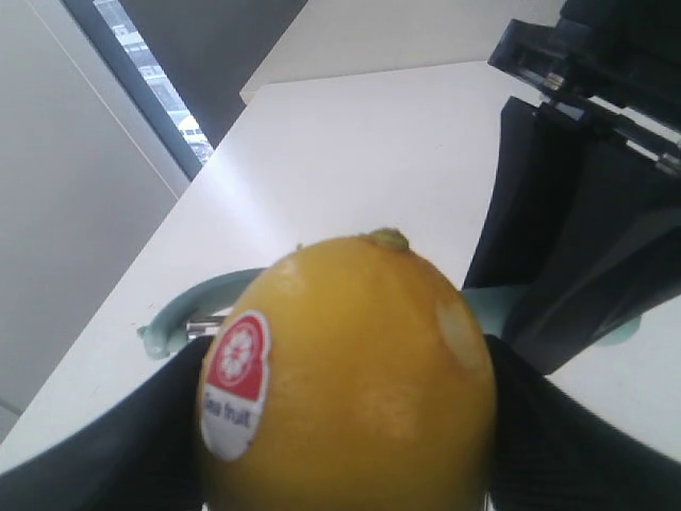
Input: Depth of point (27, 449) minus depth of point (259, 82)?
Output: around -43.2cm
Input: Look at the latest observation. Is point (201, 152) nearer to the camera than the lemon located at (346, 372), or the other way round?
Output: the lemon located at (346, 372)
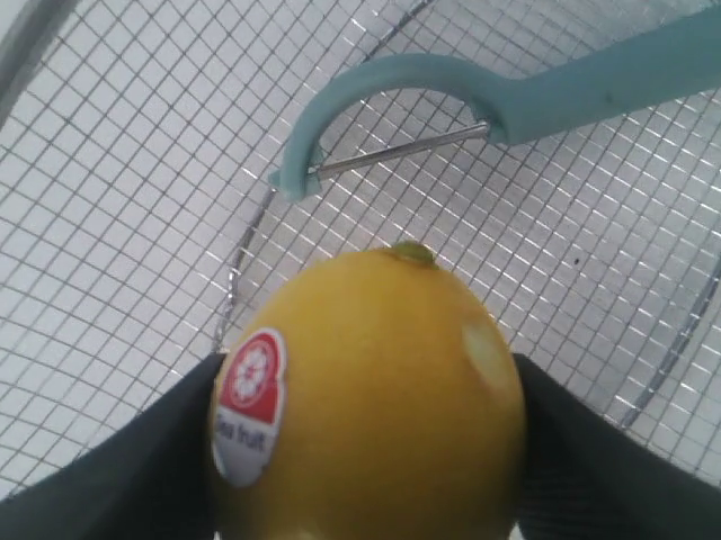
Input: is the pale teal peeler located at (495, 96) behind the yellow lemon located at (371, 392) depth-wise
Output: yes
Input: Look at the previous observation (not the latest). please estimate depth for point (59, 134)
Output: around 84.6cm
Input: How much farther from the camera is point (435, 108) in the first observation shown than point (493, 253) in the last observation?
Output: 48.6cm
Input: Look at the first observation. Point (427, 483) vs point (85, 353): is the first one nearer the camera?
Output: yes
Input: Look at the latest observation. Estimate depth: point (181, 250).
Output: around 18.1cm
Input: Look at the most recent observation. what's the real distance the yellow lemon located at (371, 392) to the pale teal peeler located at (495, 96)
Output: around 10.4cm
